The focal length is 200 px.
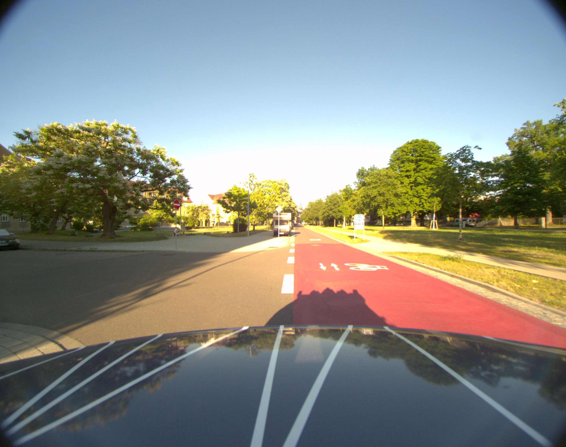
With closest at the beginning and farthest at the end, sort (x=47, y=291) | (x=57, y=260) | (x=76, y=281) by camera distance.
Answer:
(x=47, y=291), (x=76, y=281), (x=57, y=260)

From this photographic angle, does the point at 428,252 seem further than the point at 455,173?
No

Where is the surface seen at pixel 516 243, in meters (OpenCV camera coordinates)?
(13.47, 1.13, 11.72)

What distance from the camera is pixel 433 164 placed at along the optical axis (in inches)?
1597

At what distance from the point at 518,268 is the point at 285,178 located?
198 feet

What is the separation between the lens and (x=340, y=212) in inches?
1997

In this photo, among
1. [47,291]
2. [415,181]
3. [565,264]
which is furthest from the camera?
[415,181]

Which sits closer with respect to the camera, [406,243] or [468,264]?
[468,264]

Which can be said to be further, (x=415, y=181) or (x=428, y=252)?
(x=415, y=181)

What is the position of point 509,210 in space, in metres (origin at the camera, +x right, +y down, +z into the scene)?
(34.54, -2.02, 30.96)

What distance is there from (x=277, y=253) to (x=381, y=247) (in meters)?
6.74

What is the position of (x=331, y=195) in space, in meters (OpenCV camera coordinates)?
(12.97, -7.54, 53.95)

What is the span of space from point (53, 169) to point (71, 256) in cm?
621

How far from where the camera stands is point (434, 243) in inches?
506

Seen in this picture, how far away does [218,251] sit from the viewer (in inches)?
474

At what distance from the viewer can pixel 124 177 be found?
16.2 metres

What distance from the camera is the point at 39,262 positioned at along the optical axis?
8702 mm

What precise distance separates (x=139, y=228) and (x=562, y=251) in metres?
74.5

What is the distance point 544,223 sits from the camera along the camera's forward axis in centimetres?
4295

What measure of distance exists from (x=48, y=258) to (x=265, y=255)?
34.7 ft

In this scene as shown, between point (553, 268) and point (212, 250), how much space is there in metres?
14.0

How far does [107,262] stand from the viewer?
8572 mm

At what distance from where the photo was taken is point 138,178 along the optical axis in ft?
64.3
